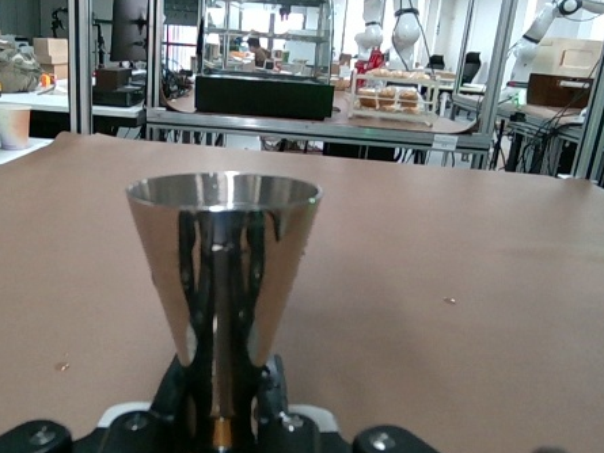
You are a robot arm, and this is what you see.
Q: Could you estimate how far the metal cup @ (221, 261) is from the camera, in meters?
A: It's about 0.110 m away.
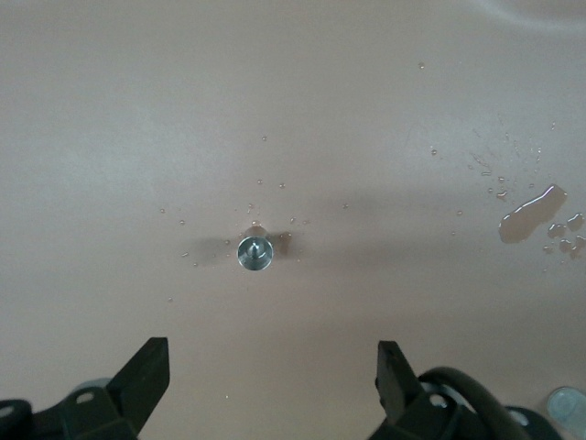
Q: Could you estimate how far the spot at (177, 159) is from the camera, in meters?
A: It's about 0.560 m away.
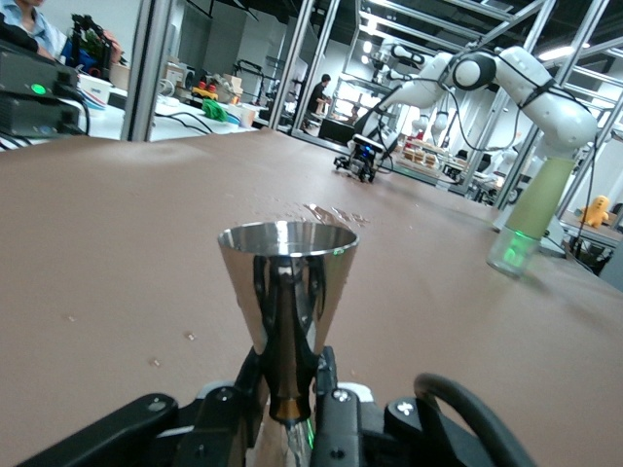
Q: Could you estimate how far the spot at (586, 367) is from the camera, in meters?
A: It's about 0.451 m away.
